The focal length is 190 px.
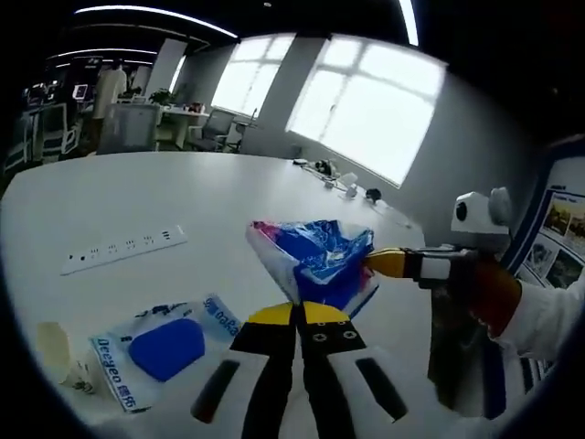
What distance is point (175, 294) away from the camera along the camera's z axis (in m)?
0.236

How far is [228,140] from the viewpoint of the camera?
2.711 metres

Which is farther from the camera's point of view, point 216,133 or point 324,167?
point 216,133

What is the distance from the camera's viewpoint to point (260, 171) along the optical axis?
3.016 ft

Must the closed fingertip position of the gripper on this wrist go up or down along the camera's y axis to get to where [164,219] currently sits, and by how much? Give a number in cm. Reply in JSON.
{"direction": "up", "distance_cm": 4.7}

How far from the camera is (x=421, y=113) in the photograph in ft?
5.180

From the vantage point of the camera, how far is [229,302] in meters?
0.273

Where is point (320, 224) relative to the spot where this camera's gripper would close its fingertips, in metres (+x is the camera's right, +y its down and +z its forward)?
(0.025, -0.043, 0.072)

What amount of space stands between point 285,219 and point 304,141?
2119mm

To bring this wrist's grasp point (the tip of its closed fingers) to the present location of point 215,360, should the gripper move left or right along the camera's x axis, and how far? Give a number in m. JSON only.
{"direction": "left", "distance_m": 0.030}

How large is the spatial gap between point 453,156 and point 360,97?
1295mm

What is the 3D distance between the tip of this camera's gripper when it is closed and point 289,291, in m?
0.008

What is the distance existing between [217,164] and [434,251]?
0.854m

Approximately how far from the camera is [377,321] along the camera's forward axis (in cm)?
34.7

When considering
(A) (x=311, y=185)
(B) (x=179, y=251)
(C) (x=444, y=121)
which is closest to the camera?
(B) (x=179, y=251)

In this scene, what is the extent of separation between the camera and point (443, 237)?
1.658 metres

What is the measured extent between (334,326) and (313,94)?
2.791 m

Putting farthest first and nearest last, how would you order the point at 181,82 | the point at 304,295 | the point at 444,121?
the point at 181,82 → the point at 444,121 → the point at 304,295

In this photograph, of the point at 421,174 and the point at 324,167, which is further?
the point at 421,174

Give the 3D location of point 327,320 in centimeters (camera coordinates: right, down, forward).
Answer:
(1.6, 5.5, 9.2)

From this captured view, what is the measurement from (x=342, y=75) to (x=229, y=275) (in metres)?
2.668

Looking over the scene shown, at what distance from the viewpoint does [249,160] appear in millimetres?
1043

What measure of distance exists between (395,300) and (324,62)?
2.907 metres

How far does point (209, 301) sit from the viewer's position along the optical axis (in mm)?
232

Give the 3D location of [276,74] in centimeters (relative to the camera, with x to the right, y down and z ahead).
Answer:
(-35.4, -231.3, 248.5)

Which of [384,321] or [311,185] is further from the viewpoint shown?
[311,185]

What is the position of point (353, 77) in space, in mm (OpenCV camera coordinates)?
(700, -1786, 1910)
